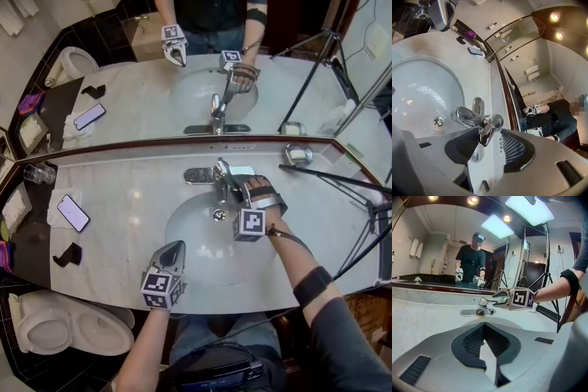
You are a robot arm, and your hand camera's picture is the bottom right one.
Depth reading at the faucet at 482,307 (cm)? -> 34.7 centimeters, roughly.
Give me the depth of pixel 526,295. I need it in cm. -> 17.7 centimeters.
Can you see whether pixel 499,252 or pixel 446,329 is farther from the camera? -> Looks like pixel 499,252.
